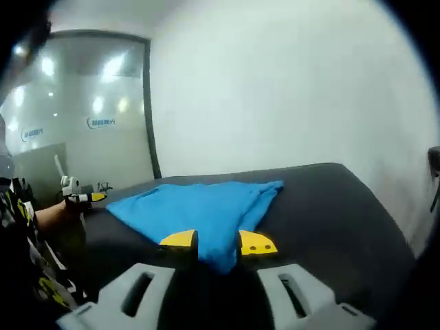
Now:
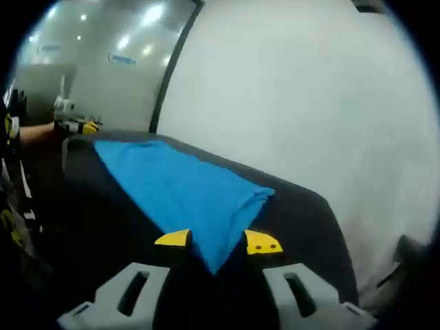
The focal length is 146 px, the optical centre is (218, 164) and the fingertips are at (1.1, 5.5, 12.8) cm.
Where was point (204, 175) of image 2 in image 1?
[208, 195]
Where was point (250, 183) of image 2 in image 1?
[255, 184]
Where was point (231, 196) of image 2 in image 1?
[235, 203]
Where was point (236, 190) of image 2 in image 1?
[239, 195]
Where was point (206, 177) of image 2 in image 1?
[209, 197]
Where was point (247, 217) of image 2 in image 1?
[255, 216]
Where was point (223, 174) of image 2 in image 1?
[226, 188]
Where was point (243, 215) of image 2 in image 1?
[250, 215]
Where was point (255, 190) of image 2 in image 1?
[260, 188]
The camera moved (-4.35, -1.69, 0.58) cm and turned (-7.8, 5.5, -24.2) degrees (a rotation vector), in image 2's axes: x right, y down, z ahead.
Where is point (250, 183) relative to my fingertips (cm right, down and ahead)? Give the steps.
Same point in image 1: (255, 184)
Lens distortion: small
Without the rotation = (255, 184) rotated by (7.8, -5.5, 24.2) degrees = (233, 174)
Shift in x = 233 − 250 = -17 px
Pixels from centre = 233 − 218 = 15 px
Depth = (focal length × move right − pixels from centre × move ahead) / shift = (146 × (-4.35) − 15 × 0.58) / (-17) = (-635.1 − 8.7) / (-17) = -643.8 / (-17) = 37.9 cm
Right of the camera ≈ 8.5 cm
Down from the camera ≈ 5.1 cm
Offset = (right, down, depth) − fingertips = (8.5, 5.1, 37.9) − (1.1, 5.5, 12.8) = (7.4, -0.4, 25.1) cm
Is that point where the fingertips would close? no
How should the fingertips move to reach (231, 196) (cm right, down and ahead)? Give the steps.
Same point in image 1: (235, 203)
Lens distortion: small
Without the rotation = (235, 203) rotated by (7.8, -5.5, 24.2) degrees = (208, 183)
Shift in x = 208 − 231 = -23 px
Pixels from centre = 208 − 218 = -10 px
Depth = (focal length × move right − pixels from centre × move ahead) / shift = (146 × (-4.35) − (-10) × 0.58) / (-23) = (-635.1 − (-5.8)) / (-23) = -629.3 / (-23) = 27.4 cm
Right of the camera ≈ 2.4 cm
Down from the camera ≈ 6.2 cm
Offset = (right, down, depth) − fingertips = (2.4, 6.2, 27.4) − (1.1, 5.5, 12.8) = (1.3, 0.7, 14.6) cm
Is that point where the fingertips would close? no
